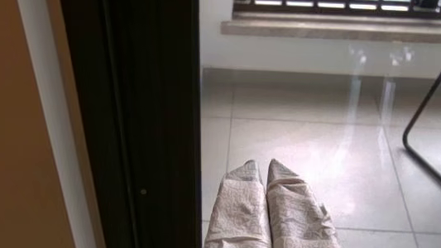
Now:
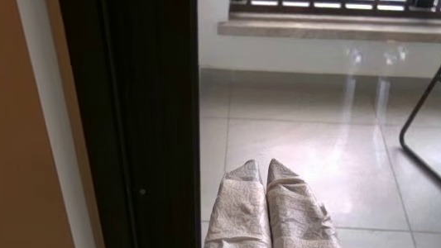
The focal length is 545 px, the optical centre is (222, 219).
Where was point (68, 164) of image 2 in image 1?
[68, 164]
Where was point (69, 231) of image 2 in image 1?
[69, 231]
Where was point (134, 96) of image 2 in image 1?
[135, 96]
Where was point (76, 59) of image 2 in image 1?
[77, 59]
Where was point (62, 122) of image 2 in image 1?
[63, 122]
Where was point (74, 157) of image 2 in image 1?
[75, 157]
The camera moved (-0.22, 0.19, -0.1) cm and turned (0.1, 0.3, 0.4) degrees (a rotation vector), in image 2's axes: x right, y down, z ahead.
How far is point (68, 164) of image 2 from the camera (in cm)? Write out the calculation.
Match in image 1: (68, 164)
Lens distortion: small
Corrected for the turn = (68, 164) rotated by (-0.1, -0.3, -0.4) degrees = (65, 166)
Parallax in x = 65 - 68 = -3 px, too small to triangulate
Depth by eye ≈ 53.6 cm
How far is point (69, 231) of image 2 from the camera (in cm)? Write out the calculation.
Match in image 1: (69, 231)
Lens distortion: small
Corrected for the turn = (69, 231) rotated by (-0.1, -0.3, -0.4) degrees = (66, 233)
Parallax in x = 66 - 69 = -3 px, too small to triangulate
Depth by eye ≈ 54.3 cm
